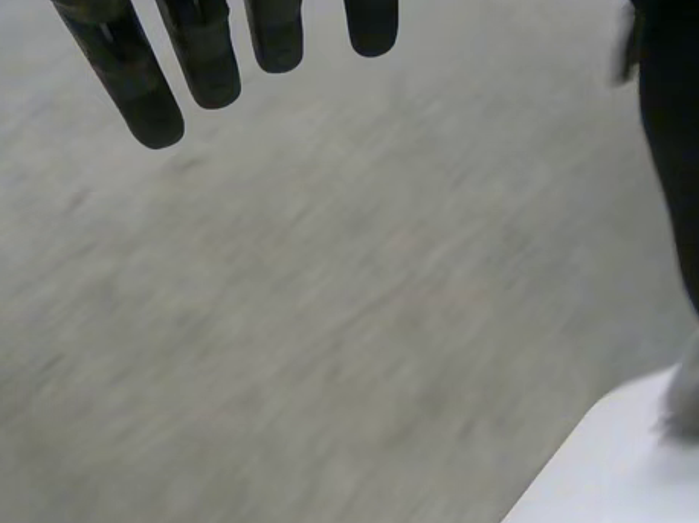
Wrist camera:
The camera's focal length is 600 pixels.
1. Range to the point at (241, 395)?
63.6 cm.
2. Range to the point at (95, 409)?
57.3 cm.
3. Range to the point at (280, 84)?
85.0 cm.
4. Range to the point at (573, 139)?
111.8 cm.
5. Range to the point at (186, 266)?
67.5 cm.
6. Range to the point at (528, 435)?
77.1 cm.
